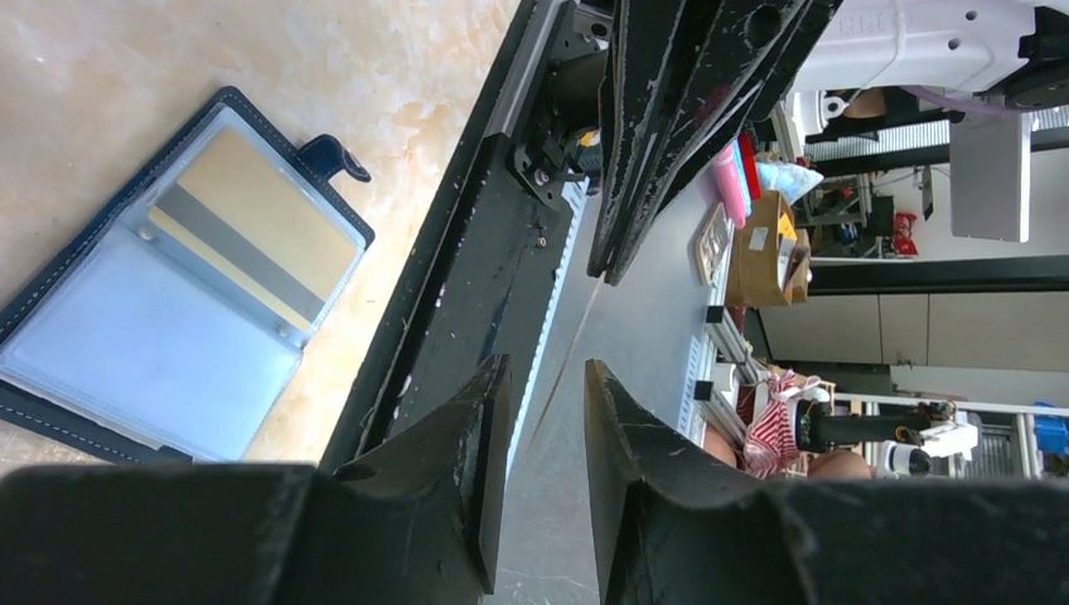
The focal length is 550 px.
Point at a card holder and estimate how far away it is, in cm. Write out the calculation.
Position in the image: (161, 324)
Opposite edges: (83, 449), (275, 128)
Size in the image = √((275 − 83)² + (449 − 128)²) = 374 px
Physical size ≈ 15.7 cm
Depth = focal length × physical size ÷ size in the image = 550 × 15.7 ÷ 374 = 23.1 cm
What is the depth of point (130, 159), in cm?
21.7
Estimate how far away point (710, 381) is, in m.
0.789
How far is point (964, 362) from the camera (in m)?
4.278
